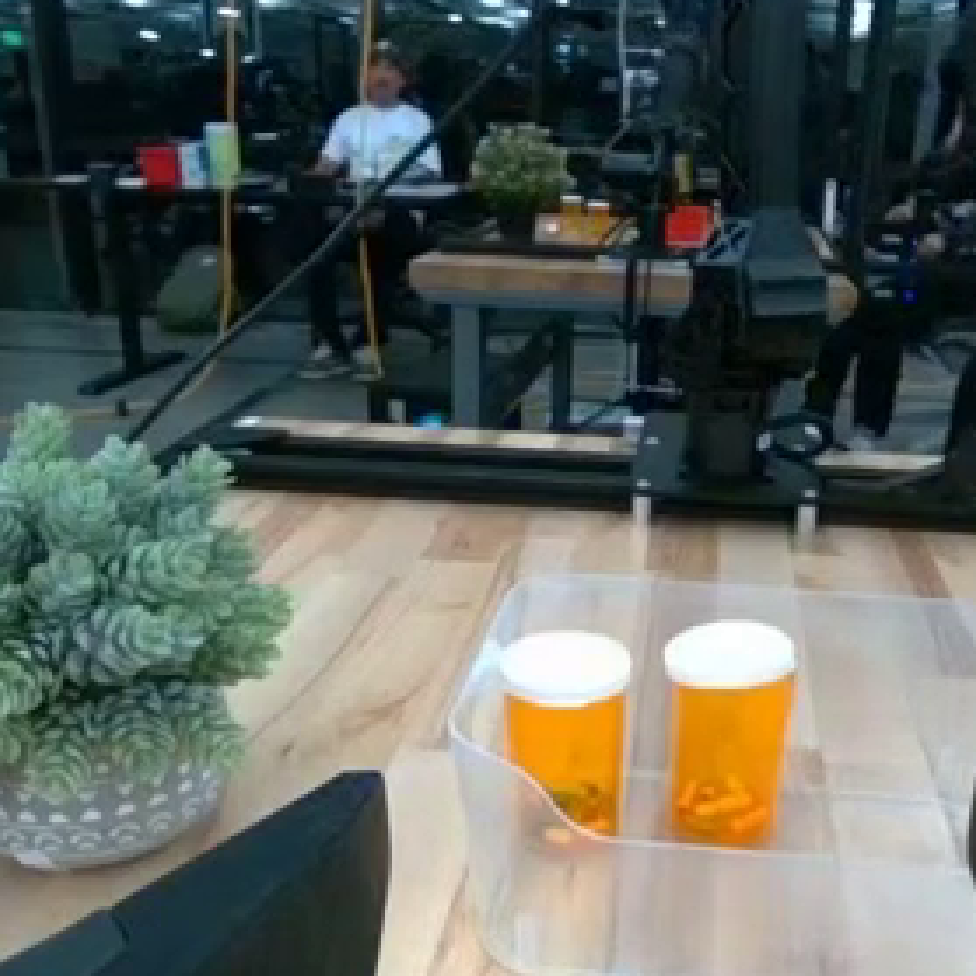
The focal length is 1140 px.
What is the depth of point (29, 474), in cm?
35.5
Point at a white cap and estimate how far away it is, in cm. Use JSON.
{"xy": [725, 652], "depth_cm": 40.9}
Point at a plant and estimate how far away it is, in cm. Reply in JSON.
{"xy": [33, 627], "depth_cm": 33.7}
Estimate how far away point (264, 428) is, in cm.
91.1
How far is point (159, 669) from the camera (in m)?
0.35
